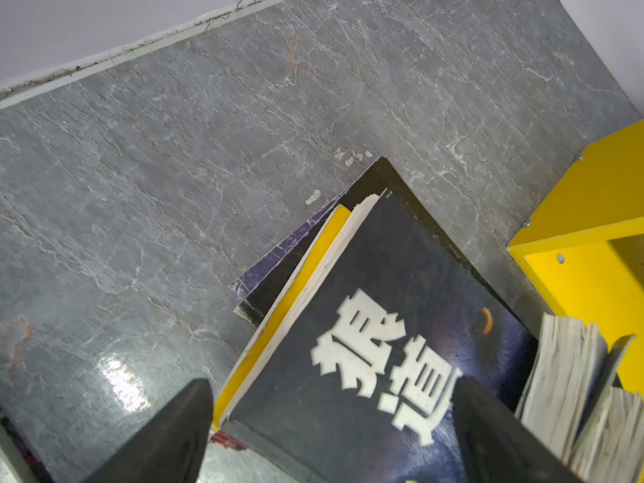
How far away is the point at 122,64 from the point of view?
0.226 m

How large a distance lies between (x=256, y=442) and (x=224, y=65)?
263 mm

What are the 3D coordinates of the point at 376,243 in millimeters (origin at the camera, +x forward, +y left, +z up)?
(167, -32, -1)

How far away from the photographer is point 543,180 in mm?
322

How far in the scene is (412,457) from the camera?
17.2 cm

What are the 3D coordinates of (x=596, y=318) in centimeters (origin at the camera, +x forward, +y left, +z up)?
(28.9, -27.6, -7.2)

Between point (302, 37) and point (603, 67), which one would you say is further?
point (603, 67)

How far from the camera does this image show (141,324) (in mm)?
198

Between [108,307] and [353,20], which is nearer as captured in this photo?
[108,307]

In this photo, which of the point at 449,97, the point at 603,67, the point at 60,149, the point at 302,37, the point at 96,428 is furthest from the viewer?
the point at 603,67

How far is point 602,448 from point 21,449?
0.352m

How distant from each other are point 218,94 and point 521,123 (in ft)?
1.089

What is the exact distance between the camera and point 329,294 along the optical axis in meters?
0.162

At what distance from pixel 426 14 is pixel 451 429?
0.382 metres

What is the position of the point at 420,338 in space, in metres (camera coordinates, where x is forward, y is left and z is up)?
(0.179, -0.061, -0.055)

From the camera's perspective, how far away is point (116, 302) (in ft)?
0.645

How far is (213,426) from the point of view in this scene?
163mm

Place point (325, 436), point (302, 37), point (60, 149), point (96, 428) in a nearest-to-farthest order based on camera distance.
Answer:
point (325, 436) → point (96, 428) → point (60, 149) → point (302, 37)

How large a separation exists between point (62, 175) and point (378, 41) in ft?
0.987

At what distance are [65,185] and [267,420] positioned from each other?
19.9 centimetres

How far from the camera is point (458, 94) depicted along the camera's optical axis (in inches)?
12.30

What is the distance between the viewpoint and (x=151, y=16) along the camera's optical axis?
0.240 meters

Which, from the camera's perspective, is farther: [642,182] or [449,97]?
[449,97]
